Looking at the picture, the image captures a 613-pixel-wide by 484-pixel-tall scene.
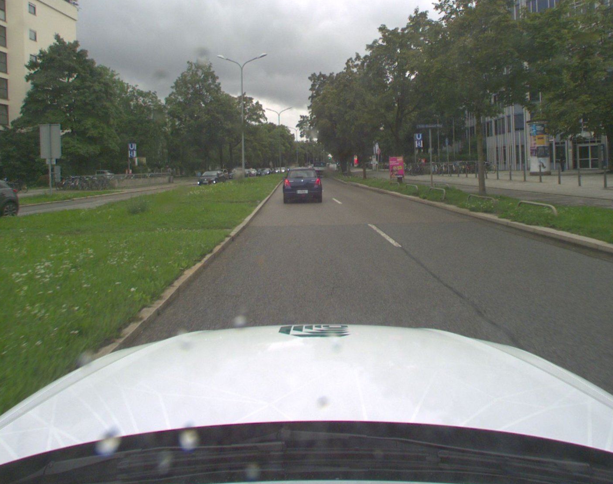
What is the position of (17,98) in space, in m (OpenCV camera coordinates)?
(-31.27, -15.28, 43.64)

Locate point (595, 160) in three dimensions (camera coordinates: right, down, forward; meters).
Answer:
(29.92, -8.39, 42.78)

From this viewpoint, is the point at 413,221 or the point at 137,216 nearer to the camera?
the point at 413,221

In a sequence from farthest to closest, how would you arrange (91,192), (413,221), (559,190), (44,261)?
(91,192) → (559,190) → (413,221) → (44,261)

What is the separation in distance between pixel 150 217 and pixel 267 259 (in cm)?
651

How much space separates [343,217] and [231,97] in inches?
2439

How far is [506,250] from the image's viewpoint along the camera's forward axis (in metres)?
7.63

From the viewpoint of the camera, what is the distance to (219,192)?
22112 millimetres

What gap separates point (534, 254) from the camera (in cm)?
710

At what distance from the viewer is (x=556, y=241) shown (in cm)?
854

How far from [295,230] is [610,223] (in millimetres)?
6749

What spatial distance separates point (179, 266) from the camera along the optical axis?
590 cm

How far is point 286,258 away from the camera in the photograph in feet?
23.5

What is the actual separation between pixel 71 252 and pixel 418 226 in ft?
24.9

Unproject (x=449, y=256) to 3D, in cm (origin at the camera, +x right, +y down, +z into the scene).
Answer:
(235, 21, 711)

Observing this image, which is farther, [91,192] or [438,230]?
[91,192]

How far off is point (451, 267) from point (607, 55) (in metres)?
30.7

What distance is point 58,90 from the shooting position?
42.1m

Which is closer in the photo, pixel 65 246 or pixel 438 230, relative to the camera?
pixel 65 246

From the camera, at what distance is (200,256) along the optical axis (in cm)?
675

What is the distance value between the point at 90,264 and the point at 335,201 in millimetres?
13392

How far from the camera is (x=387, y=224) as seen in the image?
10944 millimetres

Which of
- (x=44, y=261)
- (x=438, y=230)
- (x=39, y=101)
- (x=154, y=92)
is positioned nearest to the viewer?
(x=44, y=261)
